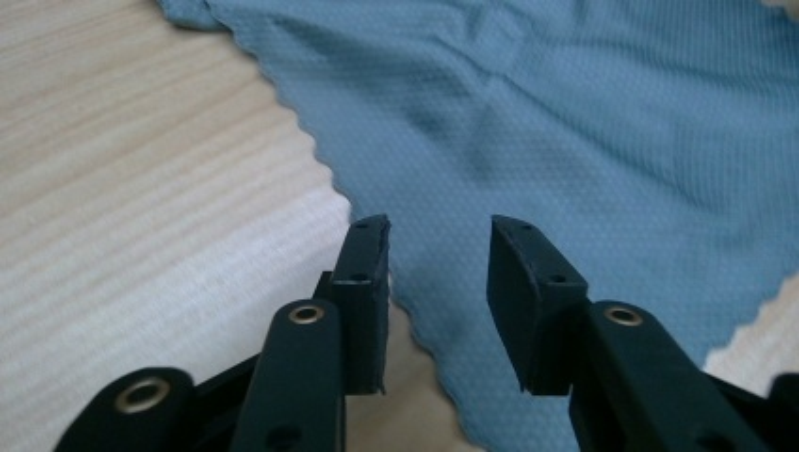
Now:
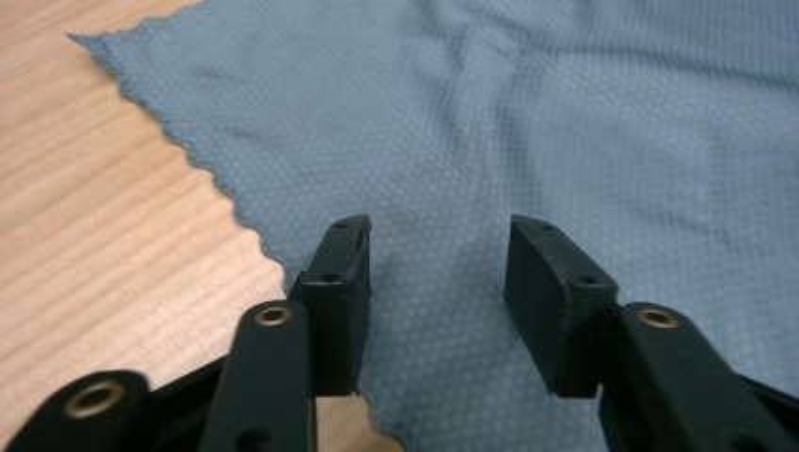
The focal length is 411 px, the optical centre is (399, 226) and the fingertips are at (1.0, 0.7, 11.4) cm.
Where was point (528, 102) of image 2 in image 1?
[528, 82]
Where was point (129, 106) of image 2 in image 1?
[198, 68]
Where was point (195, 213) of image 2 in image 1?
[265, 170]
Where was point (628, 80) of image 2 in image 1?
[611, 70]
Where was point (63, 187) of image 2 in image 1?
[139, 136]
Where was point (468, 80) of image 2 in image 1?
[478, 53]
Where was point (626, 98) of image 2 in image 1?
[608, 86]
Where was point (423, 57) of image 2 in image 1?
[442, 24]
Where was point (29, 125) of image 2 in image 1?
[102, 76]
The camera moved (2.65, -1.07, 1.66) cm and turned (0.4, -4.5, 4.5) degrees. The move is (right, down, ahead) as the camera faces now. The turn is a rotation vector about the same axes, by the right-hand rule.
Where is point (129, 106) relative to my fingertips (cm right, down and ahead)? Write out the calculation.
Same point in image 1: (198, 68)
Lens distortion: small
Corrected for the turn = (198, 68) rotated by (-0.4, 4.5, -4.5) degrees = (226, 91)
Shift in x = 226 − 129 = 97 px
Pixels from centre = 226 − 399 = -173 px
Depth = (focal length × move right − pixels from centre × move ahead) / shift = (411 × 2.65 − (-173) × 1.66) / 97 = (1089.15 − (-287.18)) / 97 = 1376.33 / 97 = 14.2 cm
Right of the camera ≈ -9.5 cm
Down from the camera ≈ -4.2 cm
From the fingertips = (right, down, depth) − fingertips = (-9.5, -4.2, 14.2) − (1.0, 0.7, 11.4) = (-10.5, -4.9, 2.8) cm
Is that point where the fingertips would close? no
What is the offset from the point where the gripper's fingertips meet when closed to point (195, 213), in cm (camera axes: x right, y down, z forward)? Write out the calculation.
Same point in image 1: (265, 170)
Lens distortion: small
Corrected for the turn = (265, 170) rotated by (-0.4, 4.5, -4.5) degrees = (296, 183)
Shift in x = 296 − 195 = 101 px
Pixels from centre = 296 − 399 = -103 px
Depth = (focal length × move right − pixels from centre × move ahead) / shift = (411 × 2.65 − (-103) × 1.66) / 101 = (1089.15 − (-170.98)) / 101 = 1260.13 / 101 = 12.5 cm
Right of the camera = (x − centre x) × depth / focal length = (195 − 399) × 12.5 / 411 = -6.2 cm
Down from the camera = (y − centre y) × depth / focal length = (213 − 226) × 12.5 / 411 = -0.4 cm
From the fingertips = (right, down, depth) − fingertips = (-6.2, -0.4, 12.5) − (1.0, 0.7, 11.4) = (-7.2, -1.1, 1.1) cm
Is that point where the fingertips would close? no
